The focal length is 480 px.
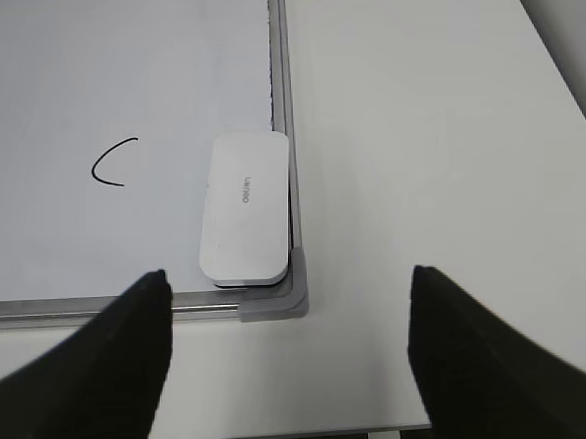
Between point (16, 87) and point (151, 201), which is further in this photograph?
point (16, 87)

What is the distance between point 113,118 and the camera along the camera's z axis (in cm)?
44.1

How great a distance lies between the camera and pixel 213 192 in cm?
36.3

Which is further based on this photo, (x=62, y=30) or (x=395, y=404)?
(x=62, y=30)

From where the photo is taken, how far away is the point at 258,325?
0.336 m

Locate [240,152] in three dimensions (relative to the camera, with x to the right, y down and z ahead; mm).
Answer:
(-42, -54, 385)

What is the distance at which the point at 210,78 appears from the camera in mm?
469

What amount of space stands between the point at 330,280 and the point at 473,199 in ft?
0.451

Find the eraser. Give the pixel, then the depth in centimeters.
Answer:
(244,208), 35.4 centimeters

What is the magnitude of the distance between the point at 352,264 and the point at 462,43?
0.294 metres

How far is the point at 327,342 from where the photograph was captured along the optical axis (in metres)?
0.329

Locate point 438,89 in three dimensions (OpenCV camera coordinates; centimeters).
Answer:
(14.1, -12.6, 46.7)

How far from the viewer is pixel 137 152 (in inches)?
16.45

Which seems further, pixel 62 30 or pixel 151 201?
pixel 62 30

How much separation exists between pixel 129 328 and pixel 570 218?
0.378 m

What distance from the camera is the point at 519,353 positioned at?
8.1cm

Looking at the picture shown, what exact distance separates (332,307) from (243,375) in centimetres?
7.6

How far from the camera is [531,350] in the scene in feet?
0.270
